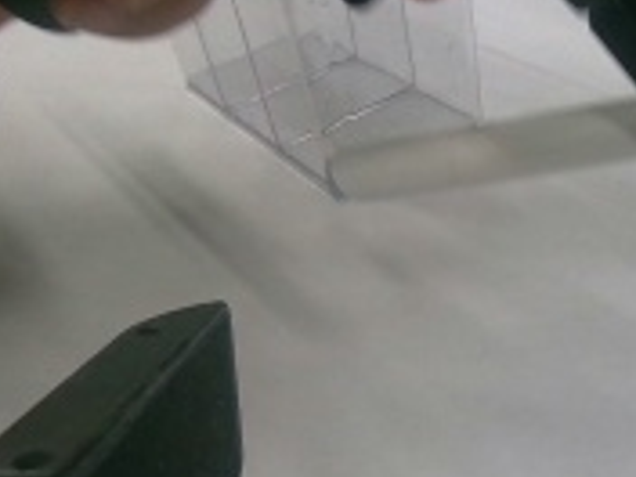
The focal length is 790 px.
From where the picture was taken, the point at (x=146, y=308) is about 0.224 metres away.
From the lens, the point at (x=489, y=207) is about 0.230 metres away.
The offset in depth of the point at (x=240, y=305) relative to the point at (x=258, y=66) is -0.041 metres.
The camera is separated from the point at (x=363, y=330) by 0.198 metres.
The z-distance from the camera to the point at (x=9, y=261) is 0.258 metres.
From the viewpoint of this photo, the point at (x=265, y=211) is 0.253 metres away.
